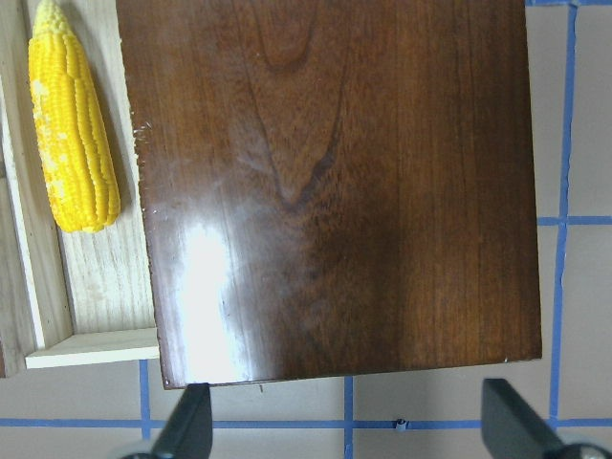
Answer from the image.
How far the fingers are from the drawer @ (77, 303) (mm)? Leave out the unit.
311

